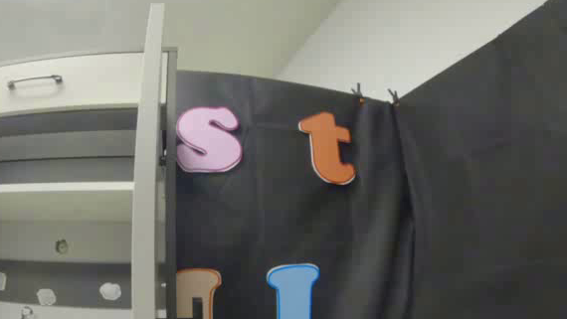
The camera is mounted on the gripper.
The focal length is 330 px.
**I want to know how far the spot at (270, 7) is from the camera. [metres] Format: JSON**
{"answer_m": 1.876}

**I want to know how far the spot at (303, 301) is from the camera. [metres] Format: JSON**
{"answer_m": 0.786}

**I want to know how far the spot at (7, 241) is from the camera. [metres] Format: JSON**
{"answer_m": 0.504}

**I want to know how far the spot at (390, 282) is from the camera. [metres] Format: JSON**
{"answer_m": 0.868}

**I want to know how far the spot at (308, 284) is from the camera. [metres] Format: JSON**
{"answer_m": 0.810}

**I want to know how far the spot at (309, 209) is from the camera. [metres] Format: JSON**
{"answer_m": 0.910}

